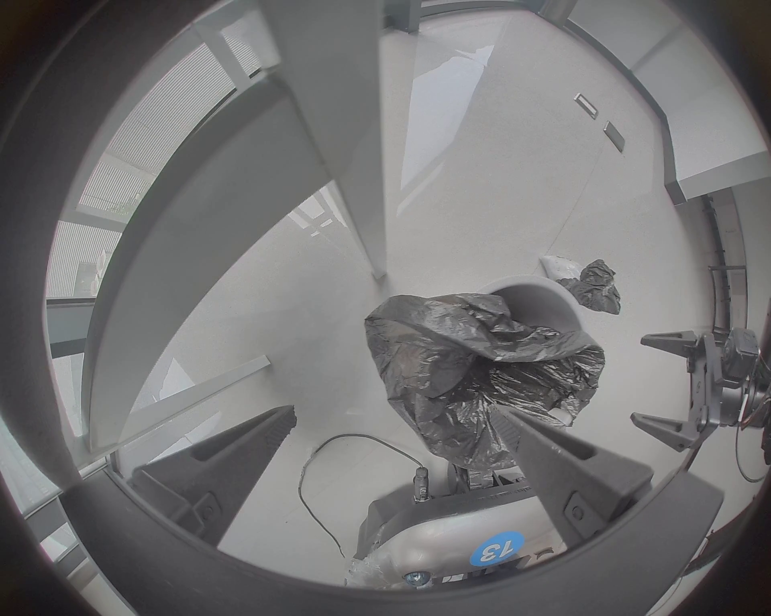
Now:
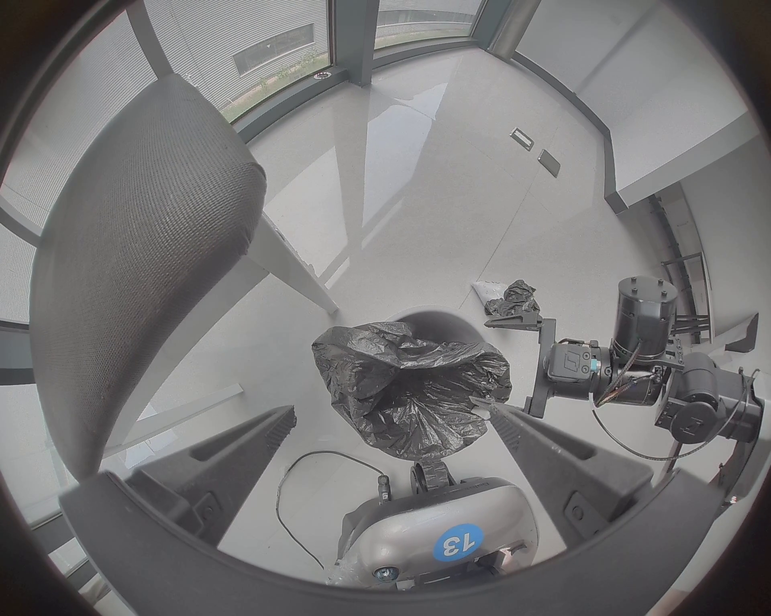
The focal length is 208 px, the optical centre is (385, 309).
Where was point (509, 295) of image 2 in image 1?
[587, 276]
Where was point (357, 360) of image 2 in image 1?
[437, 346]
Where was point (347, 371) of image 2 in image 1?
[419, 360]
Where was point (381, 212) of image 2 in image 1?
[440, 163]
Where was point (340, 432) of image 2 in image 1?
[377, 415]
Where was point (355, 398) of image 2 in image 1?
[426, 397]
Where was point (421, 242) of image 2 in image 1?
[486, 201]
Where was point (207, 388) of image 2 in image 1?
[230, 358]
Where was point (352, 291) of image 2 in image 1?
[404, 254]
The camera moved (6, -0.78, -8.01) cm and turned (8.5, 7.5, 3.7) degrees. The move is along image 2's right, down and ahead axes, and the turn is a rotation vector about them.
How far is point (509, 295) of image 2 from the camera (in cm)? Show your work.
Match in image 1: (587, 276)
Lens distortion: too large to triangulate
Depth by eye ~ 44.5 cm
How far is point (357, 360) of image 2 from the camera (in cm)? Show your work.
Match in image 1: (437, 346)
Lens distortion: small
Without the rotation = (437, 346) rotated by (-8.5, -7.5, -3.7) degrees = (413, 375)
Parallax in x = 413 - 357 = 56 px
Pixels from centre = 413 - 385 = 28 px
Depth = (focal length * move right - pixels from centre * move ahead) / parallax = (208 * 6 - 28 * (-8.01)) / 56 = (1248 - (-224.28)) / 56 = 1472.28 / 56 = 26.3 cm
